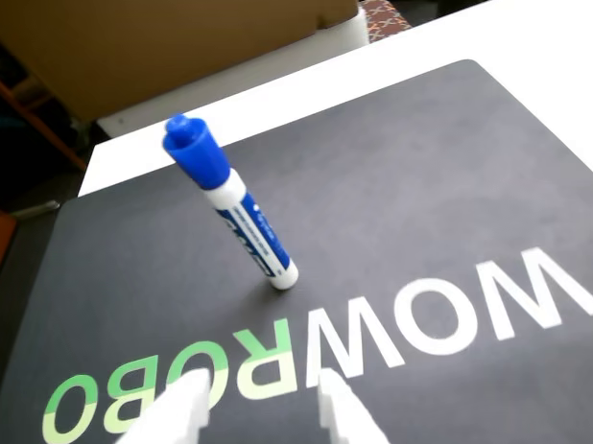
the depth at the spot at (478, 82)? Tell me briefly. From the lens, the spot at (478, 82) is about 258 millimetres away.
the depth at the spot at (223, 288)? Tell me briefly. From the lens, the spot at (223, 288) is about 217 millimetres away.
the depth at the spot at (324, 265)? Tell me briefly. From the lens, the spot at (324, 265) is about 205 millimetres away.
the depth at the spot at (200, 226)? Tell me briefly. From the lens, the spot at (200, 226) is about 254 millimetres away.
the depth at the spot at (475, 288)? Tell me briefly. From the lens, the spot at (475, 288) is about 173 millimetres away.
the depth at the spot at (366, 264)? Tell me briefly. From the lens, the spot at (366, 264) is about 198 millimetres away.
